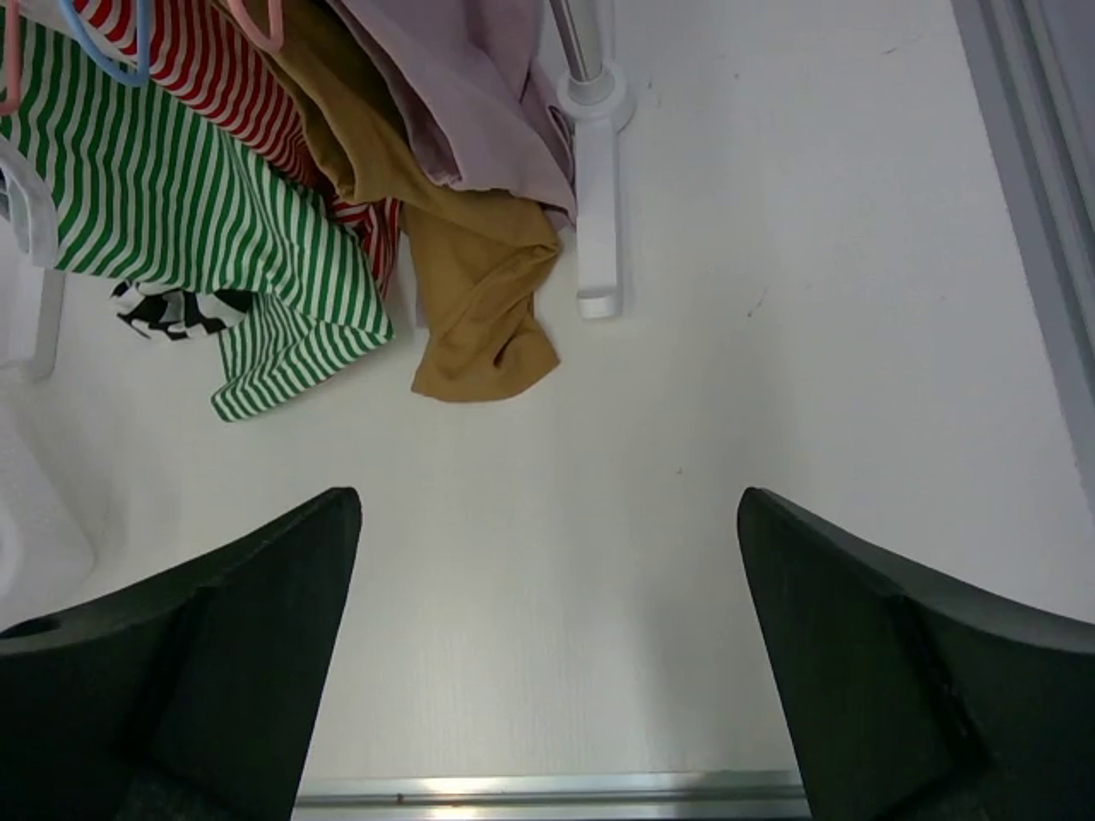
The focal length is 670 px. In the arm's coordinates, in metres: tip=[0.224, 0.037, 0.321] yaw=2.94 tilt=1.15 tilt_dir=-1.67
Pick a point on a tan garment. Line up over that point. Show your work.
Tan garment: pixel (485, 247)
Spot straight below the gripper: (655, 567)
Gap right in the picture: about -0.112 m
Gap up in the picture: about 0.231 m
Picture right, in the arm's axes = (cos(yaw), sin(yaw)) = (cos(2.94), sin(2.94)) = (-0.980, 0.200)
Picture up, in the arm's axes = (-sin(yaw), cos(yaw)) = (-0.200, -0.980)
Move = gap right * picture right + gap up * picture up = -0.112 * (-0.980, 0.200) + 0.231 * (-0.200, -0.980) = (0.064, -0.249) m
New position = tip + move = (0.224, 0.037) + (0.064, -0.249) = (0.288, -0.212) m
Length of the move = sqrt(0.064^2 + (-0.249)^2) = 0.257 m
Lined up to begin with (within 0.02 m)? 0.257 >= 0.02, so no
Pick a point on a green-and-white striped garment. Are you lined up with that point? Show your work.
Green-and-white striped garment: pixel (161, 197)
Spot straight below the gripper: (655, 567)
Gap right in the picture: about -0.276 m
Gap up in the picture: about 0.216 m
Picture right, in the arm's axes = (cos(yaw), sin(yaw)) = (cos(2.94), sin(2.94)) = (-0.980, 0.200)
Picture up, in the arm's axes = (-sin(yaw), cos(yaw)) = (-0.200, -0.980)
Move = gap right * picture right + gap up * picture up = -0.276 * (-0.980, 0.200) + 0.216 * (-0.200, -0.980) = (0.227, -0.267) m
New position = tip + move = (0.224, 0.037) + (0.227, -0.267) = (0.451, -0.230) m
Length of the move = sqrt(0.227^2 + (-0.267)^2) = 0.350 m
Lined up (within 0.02 m)? 0.350 >= 0.02, so no
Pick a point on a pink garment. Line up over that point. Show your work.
Pink garment: pixel (469, 86)
Spot straight below the gripper: (655, 567)
Gap right in the picture: about -0.078 m
Gap up in the picture: about 0.255 m
Picture right, in the arm's axes = (cos(yaw), sin(yaw)) = (cos(2.94), sin(2.94)) = (-0.980, 0.200)
Picture up, in the arm's axes = (-sin(yaw), cos(yaw)) = (-0.200, -0.980)
Move = gap right * picture right + gap up * picture up = -0.078 * (-0.980, 0.200) + 0.255 * (-0.200, -0.980) = (0.025, -0.266) m
New position = tip + move = (0.224, 0.037) + (0.025, -0.266) = (0.249, -0.229) m
Length of the move = sqrt(0.025^2 + (-0.266)^2) = 0.267 m
Lined up to begin with (within 0.02 m)? 0.267 >= 0.02, so no
